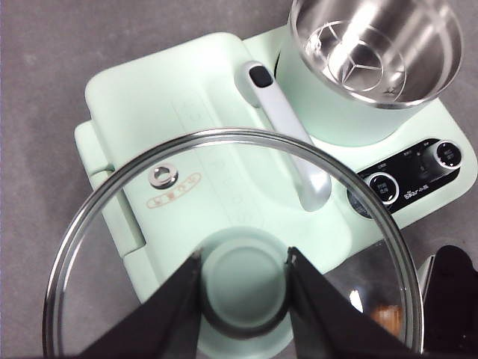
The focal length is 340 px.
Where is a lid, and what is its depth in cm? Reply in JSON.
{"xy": [218, 192], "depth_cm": 29.6}
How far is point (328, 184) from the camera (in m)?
0.276
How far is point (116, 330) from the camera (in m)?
0.075
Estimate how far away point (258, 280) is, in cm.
11.2
